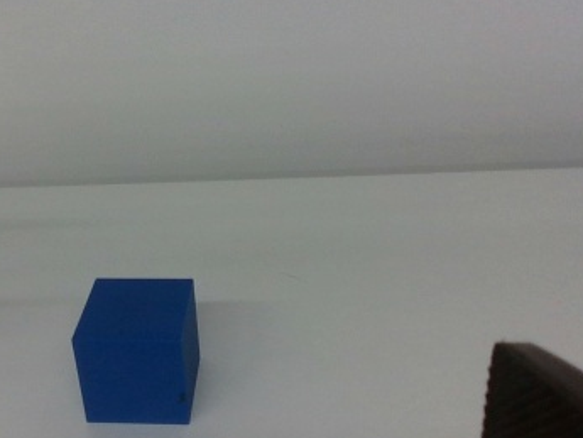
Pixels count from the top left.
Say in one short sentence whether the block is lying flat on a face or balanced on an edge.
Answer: The block is lying flat on one of its faces.
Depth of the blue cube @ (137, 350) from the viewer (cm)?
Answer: 33.4 cm
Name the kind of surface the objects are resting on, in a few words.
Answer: A plain white surface
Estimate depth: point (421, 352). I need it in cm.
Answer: 40.9 cm
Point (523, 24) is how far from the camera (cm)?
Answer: 61.6 cm
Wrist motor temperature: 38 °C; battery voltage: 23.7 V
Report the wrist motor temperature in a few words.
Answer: 38 °C
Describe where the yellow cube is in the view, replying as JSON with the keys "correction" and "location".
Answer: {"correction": "The cube is blue, not yellow", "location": "lower left of the view"}
